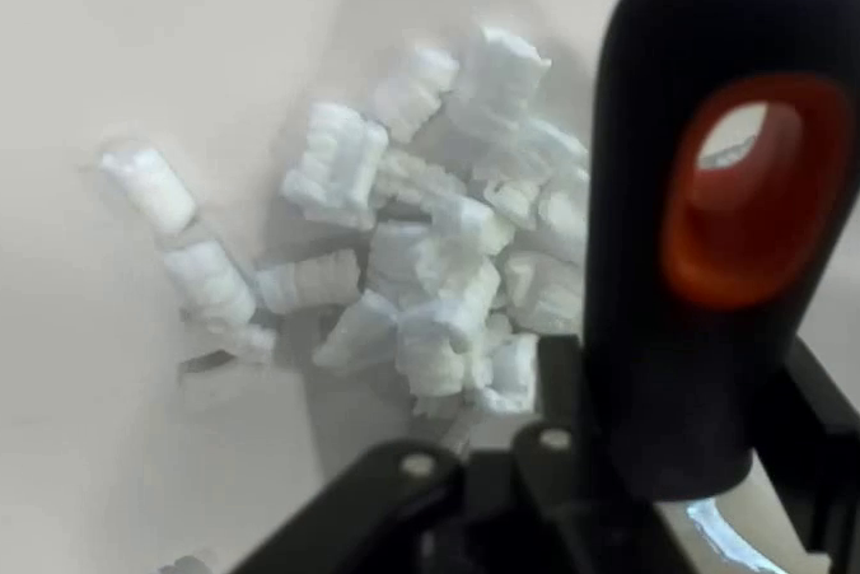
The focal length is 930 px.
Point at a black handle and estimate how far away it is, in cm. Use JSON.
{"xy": [763, 9], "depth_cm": 10.0}
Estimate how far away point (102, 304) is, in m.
0.31
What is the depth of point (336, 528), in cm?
10.6
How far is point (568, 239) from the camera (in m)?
0.31
